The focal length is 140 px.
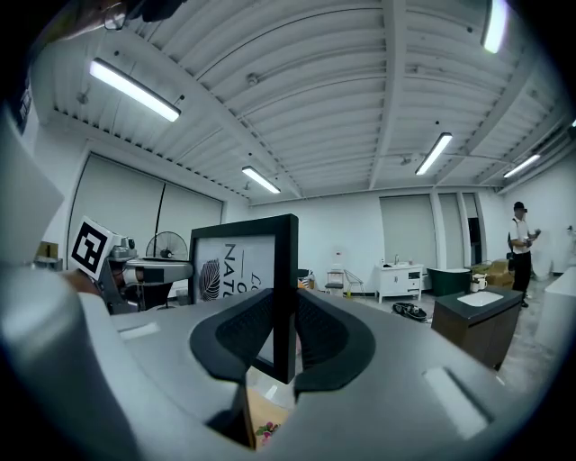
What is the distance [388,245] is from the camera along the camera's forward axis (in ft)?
9.99

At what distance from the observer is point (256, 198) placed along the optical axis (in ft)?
15.13

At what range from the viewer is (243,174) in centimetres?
304.7

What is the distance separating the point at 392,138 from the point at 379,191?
1882 millimetres

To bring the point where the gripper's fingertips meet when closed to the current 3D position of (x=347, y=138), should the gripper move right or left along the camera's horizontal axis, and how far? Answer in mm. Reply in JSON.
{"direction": "right", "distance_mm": 968}

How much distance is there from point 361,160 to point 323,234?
2.09m

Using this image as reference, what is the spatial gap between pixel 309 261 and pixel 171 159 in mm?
4172

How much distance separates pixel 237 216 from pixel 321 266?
9.881 ft

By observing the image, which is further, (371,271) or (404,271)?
(371,271)

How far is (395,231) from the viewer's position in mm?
3026

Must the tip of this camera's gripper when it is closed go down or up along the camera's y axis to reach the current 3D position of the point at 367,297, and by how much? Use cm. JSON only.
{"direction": "down", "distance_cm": 173.1}

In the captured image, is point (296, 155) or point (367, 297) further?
point (367, 297)

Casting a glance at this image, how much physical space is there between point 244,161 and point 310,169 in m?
1.40

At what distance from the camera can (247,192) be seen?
4173 mm

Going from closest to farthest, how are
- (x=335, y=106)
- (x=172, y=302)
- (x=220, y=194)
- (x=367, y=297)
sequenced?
1. (x=335, y=106)
2. (x=172, y=302)
3. (x=367, y=297)
4. (x=220, y=194)

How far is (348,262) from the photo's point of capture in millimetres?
3321

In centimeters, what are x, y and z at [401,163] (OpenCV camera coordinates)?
(187.9, -103.0, 172.5)

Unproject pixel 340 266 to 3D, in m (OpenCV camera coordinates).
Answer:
(1.346, 1.008, 3.233)

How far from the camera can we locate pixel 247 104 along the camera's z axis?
1322 millimetres

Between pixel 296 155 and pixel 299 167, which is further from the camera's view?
pixel 299 167

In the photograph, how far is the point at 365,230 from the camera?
3278mm

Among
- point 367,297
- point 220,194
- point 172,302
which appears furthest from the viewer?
point 220,194

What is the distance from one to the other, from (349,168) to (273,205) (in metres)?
2.64

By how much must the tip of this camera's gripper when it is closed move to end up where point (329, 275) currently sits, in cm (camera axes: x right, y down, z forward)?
(104.8, 114.5, 304.0)

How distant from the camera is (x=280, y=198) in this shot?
4.25m

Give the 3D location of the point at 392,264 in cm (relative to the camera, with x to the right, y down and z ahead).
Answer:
(260.6, 94.2, 280.7)

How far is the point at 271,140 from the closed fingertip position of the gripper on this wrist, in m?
2.38
